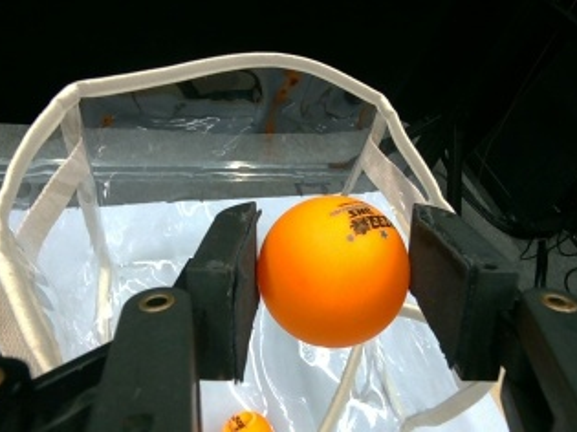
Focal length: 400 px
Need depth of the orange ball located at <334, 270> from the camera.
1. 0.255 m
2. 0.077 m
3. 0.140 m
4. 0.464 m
2. 0.077 m
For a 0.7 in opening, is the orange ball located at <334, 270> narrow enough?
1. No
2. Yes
1. No
